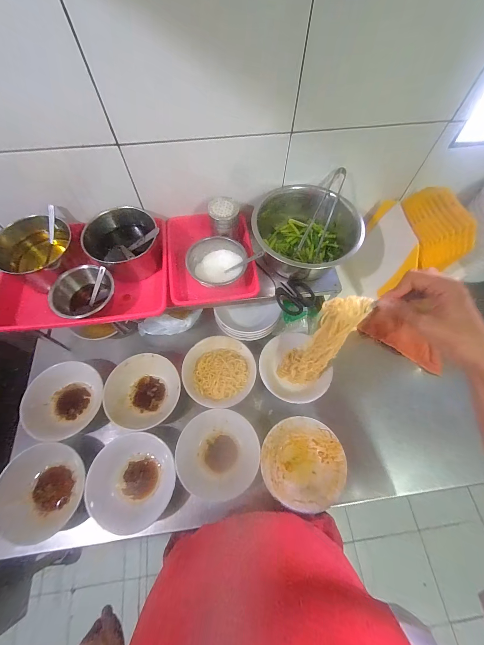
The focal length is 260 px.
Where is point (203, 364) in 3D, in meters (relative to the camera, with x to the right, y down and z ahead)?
(-0.086, 0.093, 0.586)

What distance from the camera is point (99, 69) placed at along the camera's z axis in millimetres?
353

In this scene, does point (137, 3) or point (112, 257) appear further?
point (112, 257)

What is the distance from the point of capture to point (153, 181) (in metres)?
0.512

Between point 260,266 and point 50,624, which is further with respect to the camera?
point 50,624

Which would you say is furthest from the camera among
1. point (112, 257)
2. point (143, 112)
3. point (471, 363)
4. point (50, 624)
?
point (50, 624)

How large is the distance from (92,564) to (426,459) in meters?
1.386

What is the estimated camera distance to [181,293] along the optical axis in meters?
0.523

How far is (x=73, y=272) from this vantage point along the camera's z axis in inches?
19.57

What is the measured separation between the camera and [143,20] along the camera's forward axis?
12.78 inches

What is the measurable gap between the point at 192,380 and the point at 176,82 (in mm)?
514

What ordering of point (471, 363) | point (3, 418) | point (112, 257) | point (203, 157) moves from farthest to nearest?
point (3, 418), point (112, 257), point (203, 157), point (471, 363)

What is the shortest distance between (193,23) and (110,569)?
1715 millimetres

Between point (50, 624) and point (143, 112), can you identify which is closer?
point (143, 112)

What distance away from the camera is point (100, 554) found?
3.758 ft

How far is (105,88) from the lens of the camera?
36.9cm

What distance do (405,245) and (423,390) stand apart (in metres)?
0.321

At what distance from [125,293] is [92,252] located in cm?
11.0

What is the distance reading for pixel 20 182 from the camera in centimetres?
48.2

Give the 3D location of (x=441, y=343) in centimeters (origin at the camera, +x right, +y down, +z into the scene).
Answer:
(23.2, 2.5, 30.8)

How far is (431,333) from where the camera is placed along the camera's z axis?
1.018ft

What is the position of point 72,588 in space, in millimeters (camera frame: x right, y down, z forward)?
(-697, 1094, 1089)

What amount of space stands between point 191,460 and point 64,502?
0.247 m
